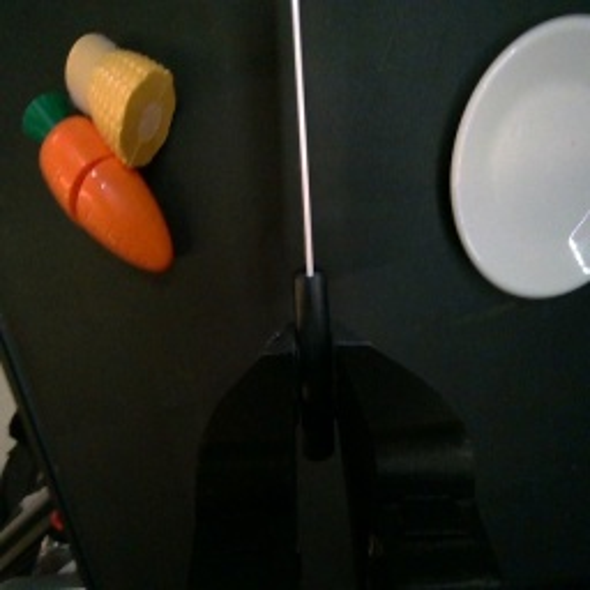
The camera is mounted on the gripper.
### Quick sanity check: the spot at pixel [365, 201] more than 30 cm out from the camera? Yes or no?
no

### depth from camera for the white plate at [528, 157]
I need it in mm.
The depth is 171 mm.

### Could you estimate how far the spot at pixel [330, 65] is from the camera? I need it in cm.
The camera is 17.2 cm from the spot at pixel [330, 65].

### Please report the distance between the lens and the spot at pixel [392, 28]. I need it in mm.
About 169 mm from the camera.

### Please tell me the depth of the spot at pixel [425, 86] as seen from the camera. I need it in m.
Around 0.172 m.

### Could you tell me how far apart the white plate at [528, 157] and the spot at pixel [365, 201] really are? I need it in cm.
The distance is about 7.8 cm.

